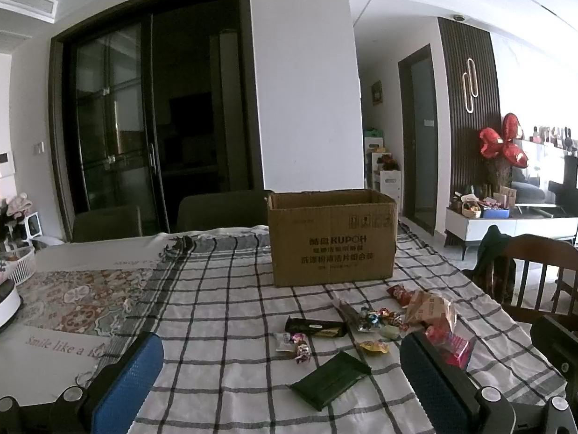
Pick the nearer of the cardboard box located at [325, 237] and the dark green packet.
the dark green packet

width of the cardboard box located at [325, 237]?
22.6 cm

